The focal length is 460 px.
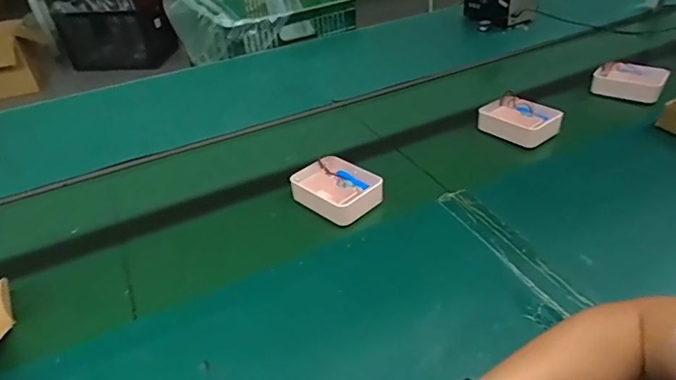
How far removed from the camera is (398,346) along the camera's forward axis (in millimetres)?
536

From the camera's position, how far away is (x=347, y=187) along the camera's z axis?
717 millimetres

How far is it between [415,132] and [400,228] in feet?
1.025

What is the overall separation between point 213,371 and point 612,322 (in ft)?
1.336

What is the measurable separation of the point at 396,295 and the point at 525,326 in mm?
151

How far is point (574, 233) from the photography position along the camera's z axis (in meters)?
0.929

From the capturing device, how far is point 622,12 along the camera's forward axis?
1.412 m

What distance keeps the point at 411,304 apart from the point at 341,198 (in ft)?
0.735

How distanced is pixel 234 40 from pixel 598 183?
3.298 feet

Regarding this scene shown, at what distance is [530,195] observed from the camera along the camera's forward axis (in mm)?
923

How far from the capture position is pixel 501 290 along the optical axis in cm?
57.8

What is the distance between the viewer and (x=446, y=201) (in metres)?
0.711

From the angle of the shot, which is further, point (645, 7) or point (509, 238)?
point (645, 7)

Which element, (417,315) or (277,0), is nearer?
(417,315)

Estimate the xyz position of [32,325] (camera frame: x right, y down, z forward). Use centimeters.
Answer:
(-39.3, 17.5, 59.3)

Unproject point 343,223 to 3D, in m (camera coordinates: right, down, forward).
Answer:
(0.008, 0.051, 0.698)

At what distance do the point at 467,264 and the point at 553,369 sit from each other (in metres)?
0.227

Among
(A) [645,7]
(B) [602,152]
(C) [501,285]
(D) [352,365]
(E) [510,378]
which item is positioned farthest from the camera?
(A) [645,7]

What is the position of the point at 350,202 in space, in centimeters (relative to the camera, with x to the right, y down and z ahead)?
(1.9, 1.9, 70.0)

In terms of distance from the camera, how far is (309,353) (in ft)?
1.775

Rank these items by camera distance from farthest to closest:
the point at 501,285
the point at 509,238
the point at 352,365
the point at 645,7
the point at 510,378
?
the point at 645,7 → the point at 509,238 → the point at 501,285 → the point at 352,365 → the point at 510,378

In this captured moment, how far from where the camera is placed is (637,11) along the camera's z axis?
142.2 cm
